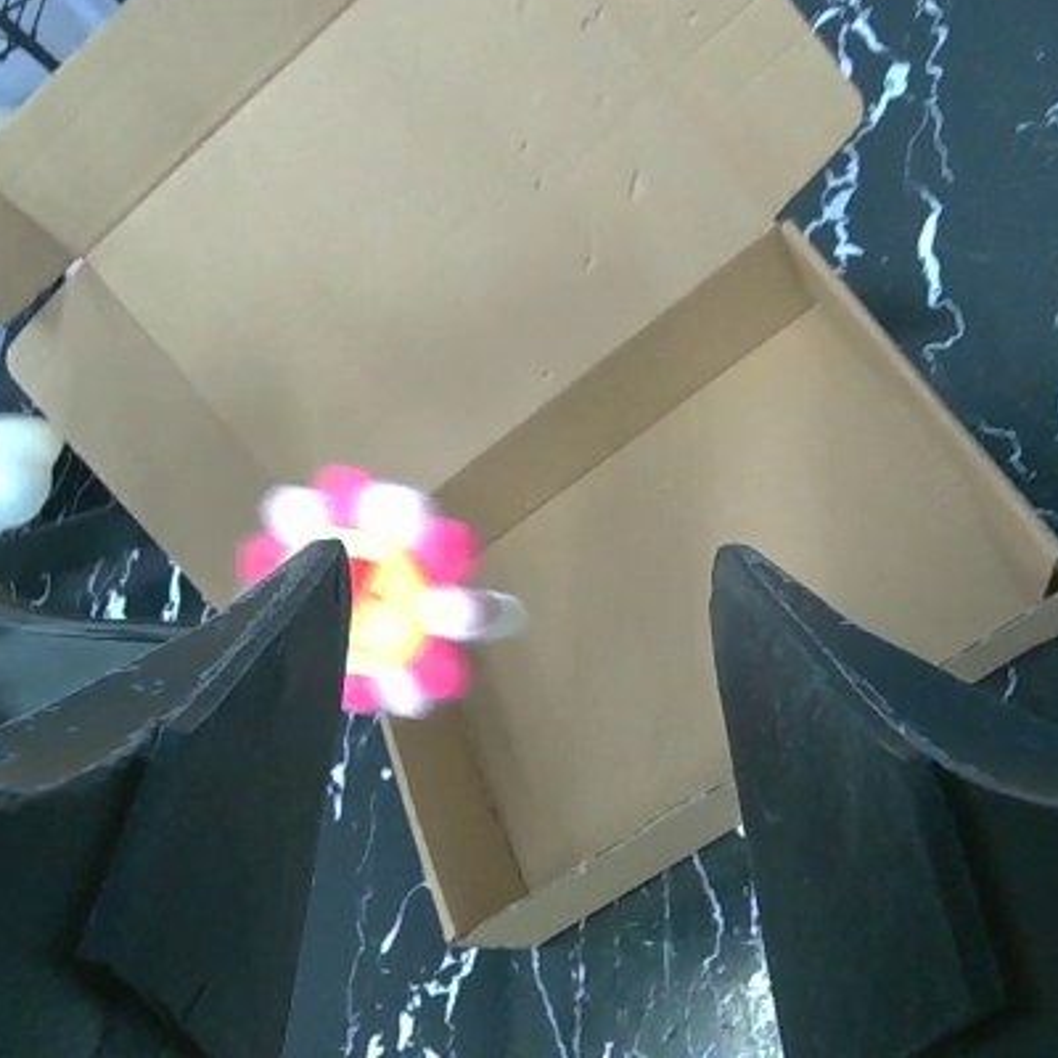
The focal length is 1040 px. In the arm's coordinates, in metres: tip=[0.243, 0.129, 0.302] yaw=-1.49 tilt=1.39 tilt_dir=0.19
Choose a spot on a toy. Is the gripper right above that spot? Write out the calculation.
Toy: at (419, 614)
Where the gripper would land: (980, 810)
Gap right in the image ≈ -0.085 m
Gap up in the image ≈ 0.031 m
Image right, in the arm's axes = (cos(yaw), sin(yaw)) = (cos(-1.49), sin(-1.49)) = (0.081, -0.997)
Image up, in the arm's axes = (-sin(yaw), cos(yaw)) = (0.997, 0.081)
Move = gap right × image right + gap up × image up = -0.085 × (0.081, -0.997) + 0.031 × (0.997, 0.081) = (0.024, 0.087) m
New position = tip + move = (0.243, 0.129) + (0.024, 0.087) = (0.267, 0.216) m
Length of the move = √(0.024² + 0.087²) = 0.090 m
Lined up (within 0.02 m)? 0.090 ≥ 0.02, so no
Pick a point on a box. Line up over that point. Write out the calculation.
Box: at (408, 186)
Where the gripper would land: (980, 810)
Gap right in the image ≈ -0.151 m
Gap up in the image ≈ 0.249 m
Image right, in the arm's axes = (cos(yaw), sin(yaw)) = (cos(-1.49), sin(-1.49)) = (0.081, -0.997)
Image up, in the arm's axes = (-sin(yaw), cos(yaw)) = (0.997, 0.081)
Move = gap right × image right + gap up × image up = -0.151 × (0.081, -0.997) + 0.249 × (0.997, 0.081) = (0.236, 0.171) m
New position = tip + move = (0.243, 0.129) + (0.236, 0.171) = (0.479, 0.300) m
Length of the move = √(0.236² + 0.171²) = 0.291 m
Lined up before the move (within 0.02 m)? 0.291 ≥ 0.02, so no
